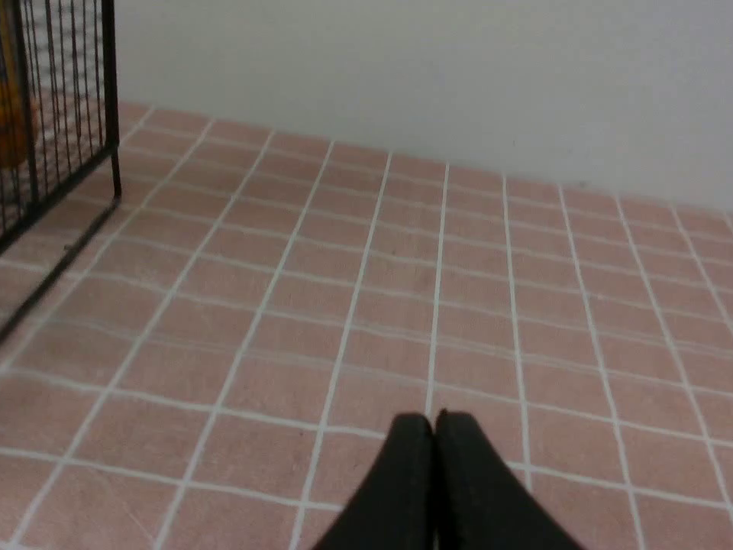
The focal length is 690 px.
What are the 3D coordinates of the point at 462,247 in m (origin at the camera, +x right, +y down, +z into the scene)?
(0.068, -0.020, 0.486)

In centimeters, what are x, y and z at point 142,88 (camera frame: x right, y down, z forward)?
(-18.6, -15.5, 58.9)

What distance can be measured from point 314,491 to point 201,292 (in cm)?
14.7

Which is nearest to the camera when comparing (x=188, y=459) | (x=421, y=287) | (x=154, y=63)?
(x=188, y=459)

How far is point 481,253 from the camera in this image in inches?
19.09

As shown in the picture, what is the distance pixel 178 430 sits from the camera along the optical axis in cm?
31.2

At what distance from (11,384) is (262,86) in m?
0.342

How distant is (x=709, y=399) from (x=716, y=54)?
11.58 inches

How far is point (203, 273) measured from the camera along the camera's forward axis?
41.2cm

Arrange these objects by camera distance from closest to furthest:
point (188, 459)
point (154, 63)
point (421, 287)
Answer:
point (188, 459) → point (421, 287) → point (154, 63)

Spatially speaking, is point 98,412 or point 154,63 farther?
point 154,63

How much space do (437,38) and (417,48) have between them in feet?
0.057

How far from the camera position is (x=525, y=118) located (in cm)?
58.1

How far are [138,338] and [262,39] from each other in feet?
0.985

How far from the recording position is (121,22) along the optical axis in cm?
55.9

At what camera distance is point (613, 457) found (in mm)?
344

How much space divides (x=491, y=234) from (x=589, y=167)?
0.152 meters

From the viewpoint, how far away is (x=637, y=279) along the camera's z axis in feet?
1.608

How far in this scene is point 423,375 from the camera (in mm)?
369

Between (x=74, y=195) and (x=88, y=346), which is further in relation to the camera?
(x=74, y=195)

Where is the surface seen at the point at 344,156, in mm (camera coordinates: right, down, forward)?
(-18, -98, 576)

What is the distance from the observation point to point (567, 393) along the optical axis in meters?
0.377

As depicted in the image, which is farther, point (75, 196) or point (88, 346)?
point (75, 196)
